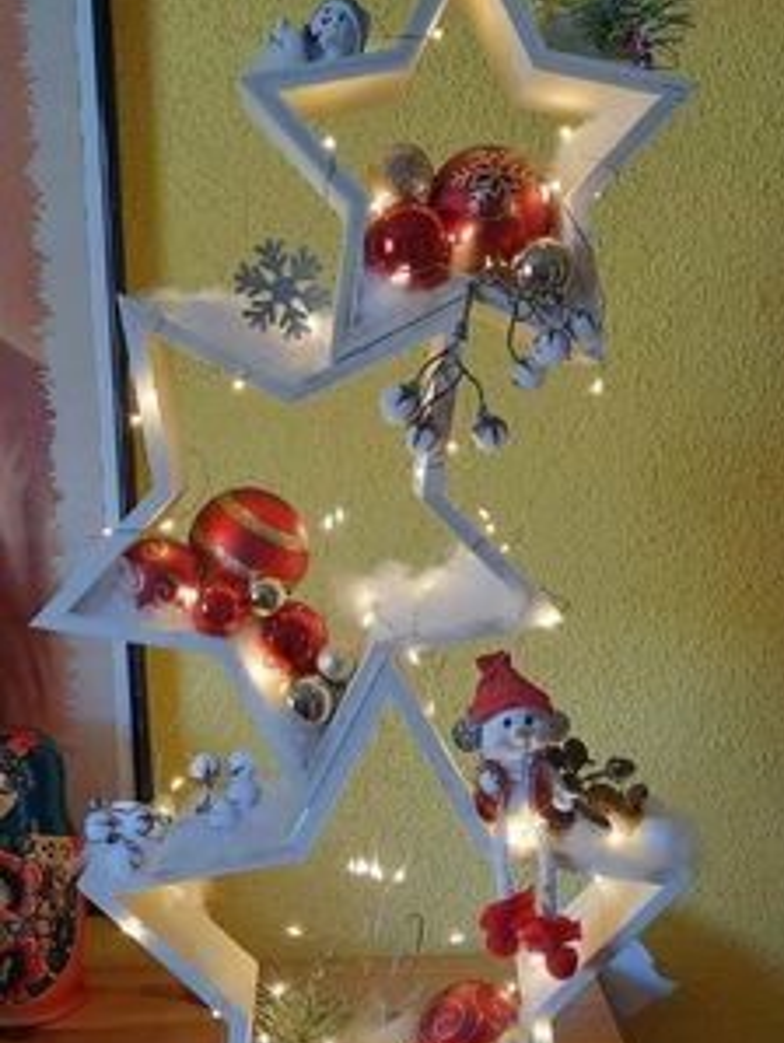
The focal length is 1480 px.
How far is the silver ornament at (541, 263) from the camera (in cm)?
74.5
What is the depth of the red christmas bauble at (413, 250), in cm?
74.8
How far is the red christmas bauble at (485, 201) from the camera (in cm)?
75.7
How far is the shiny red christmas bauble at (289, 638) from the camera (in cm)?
81.3
